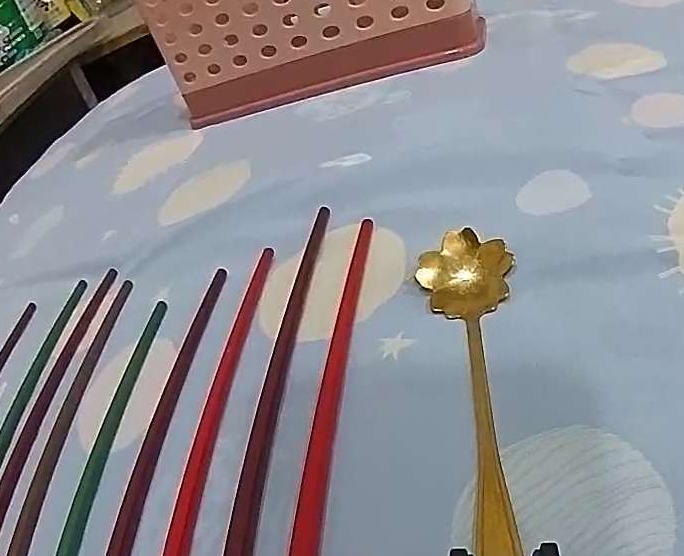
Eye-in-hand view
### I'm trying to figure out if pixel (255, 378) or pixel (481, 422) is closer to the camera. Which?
I'd say pixel (481, 422).

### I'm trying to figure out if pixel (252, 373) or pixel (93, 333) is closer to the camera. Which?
I'd say pixel (252, 373).

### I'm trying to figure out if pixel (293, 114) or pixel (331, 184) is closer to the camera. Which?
I'd say pixel (331, 184).

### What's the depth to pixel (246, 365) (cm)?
19.5 cm, roughly.

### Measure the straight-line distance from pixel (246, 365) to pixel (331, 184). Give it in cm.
It comes to 9.3 cm.

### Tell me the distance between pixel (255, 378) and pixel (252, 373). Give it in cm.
0.3 cm or so.

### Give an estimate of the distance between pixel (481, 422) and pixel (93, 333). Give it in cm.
17.7 cm or so.

